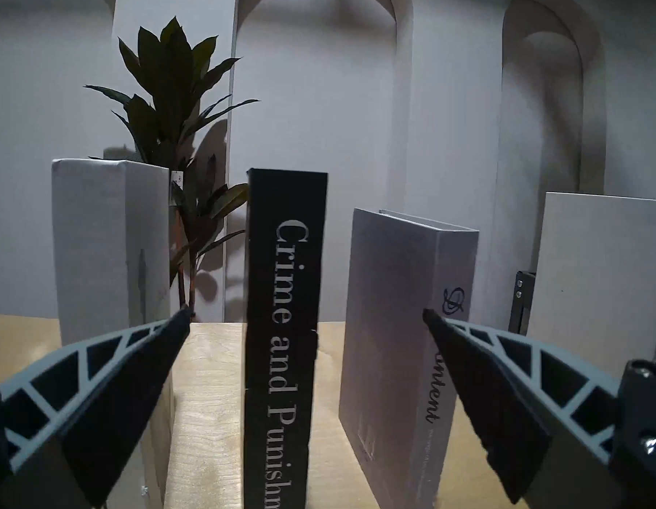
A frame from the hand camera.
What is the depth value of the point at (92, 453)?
Around 7 cm.

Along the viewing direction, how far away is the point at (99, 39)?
134 cm.

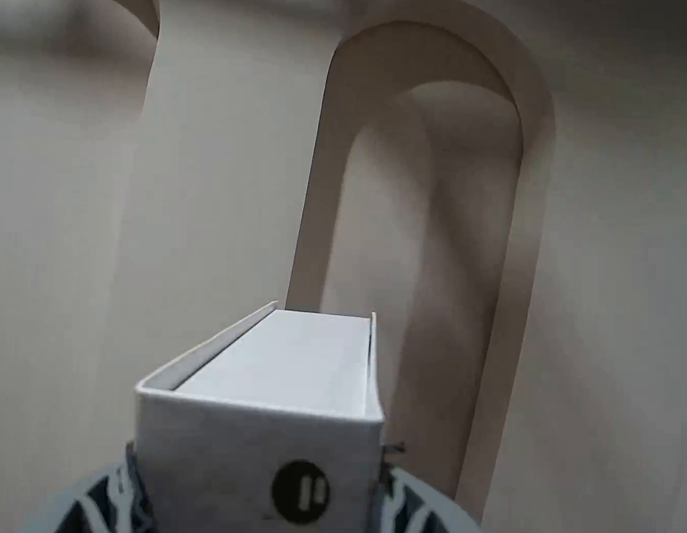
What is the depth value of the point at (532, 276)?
Around 169 cm.

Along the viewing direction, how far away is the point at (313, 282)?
166 cm.

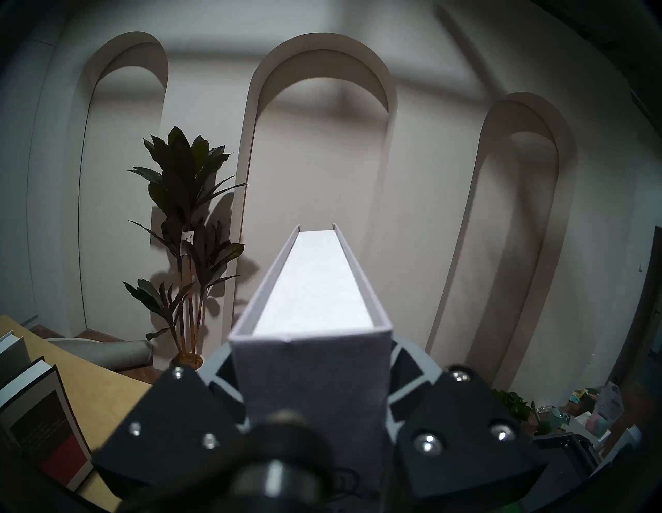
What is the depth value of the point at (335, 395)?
Around 7 cm.

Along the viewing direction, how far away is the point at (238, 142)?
129 cm.

